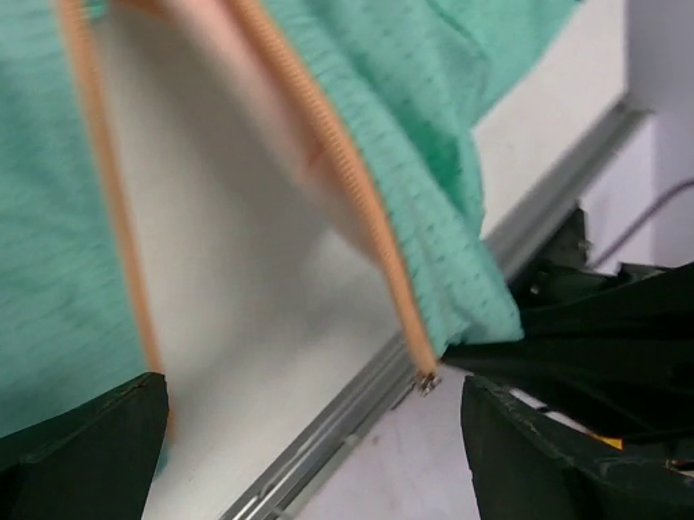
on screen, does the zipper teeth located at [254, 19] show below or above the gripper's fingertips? In the frame, the zipper teeth located at [254, 19] is above the gripper's fingertips.
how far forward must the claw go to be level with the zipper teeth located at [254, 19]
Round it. Something like 7 cm.
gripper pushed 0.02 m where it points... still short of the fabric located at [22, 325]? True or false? True
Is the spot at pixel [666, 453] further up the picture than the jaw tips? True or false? False.
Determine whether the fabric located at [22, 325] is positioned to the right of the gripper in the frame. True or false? False
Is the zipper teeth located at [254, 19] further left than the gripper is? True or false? True
